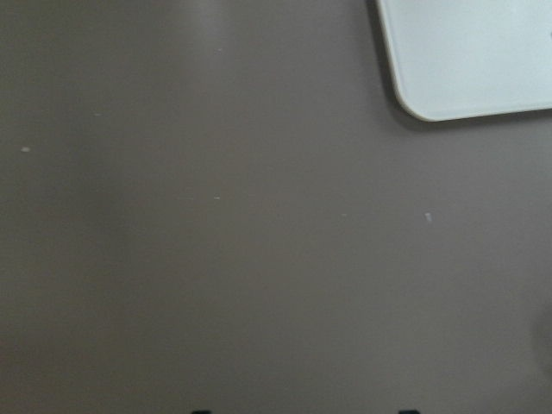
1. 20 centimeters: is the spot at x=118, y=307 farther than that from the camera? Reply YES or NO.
YES.
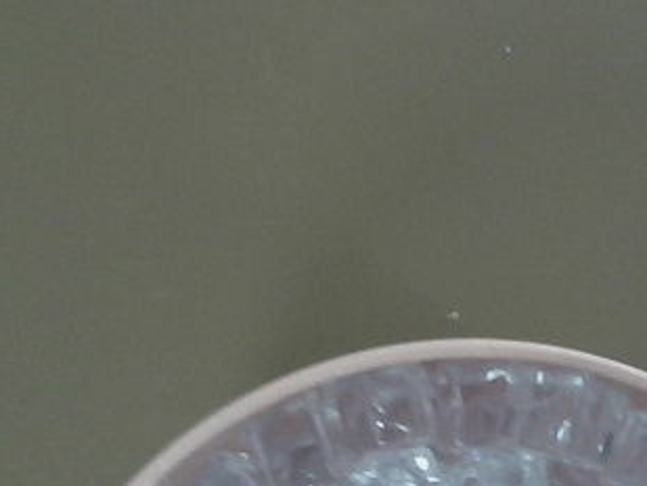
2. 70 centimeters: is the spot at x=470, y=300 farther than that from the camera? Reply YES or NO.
NO.
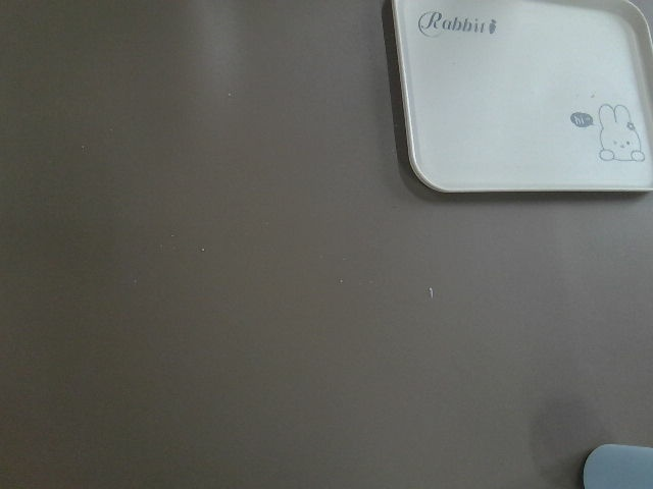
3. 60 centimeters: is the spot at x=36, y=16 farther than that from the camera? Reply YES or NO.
NO.
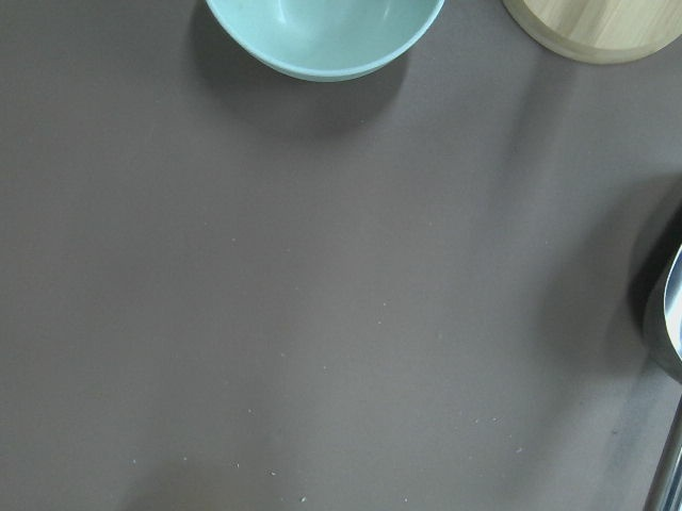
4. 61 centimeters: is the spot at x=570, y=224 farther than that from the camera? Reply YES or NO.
NO.
